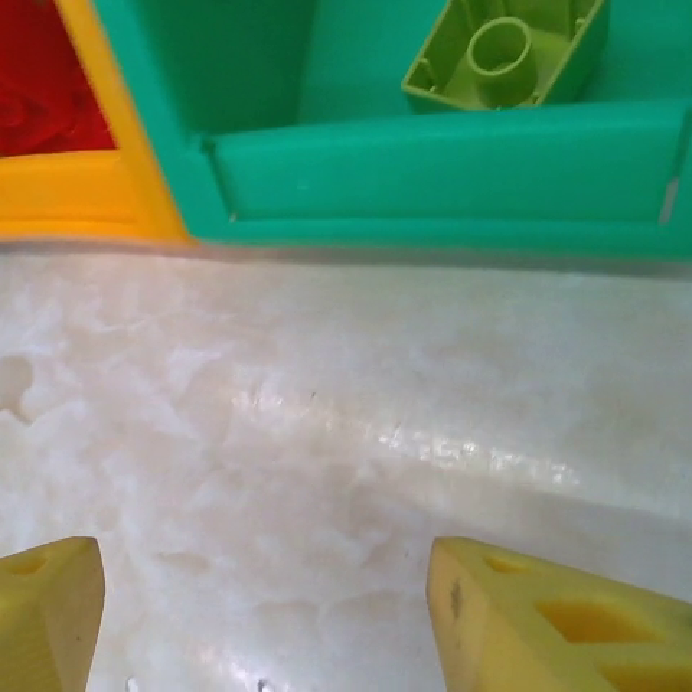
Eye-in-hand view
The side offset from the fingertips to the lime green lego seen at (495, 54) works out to 5.3cm right.
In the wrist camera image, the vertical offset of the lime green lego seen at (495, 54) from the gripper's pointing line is 7.8cm up.
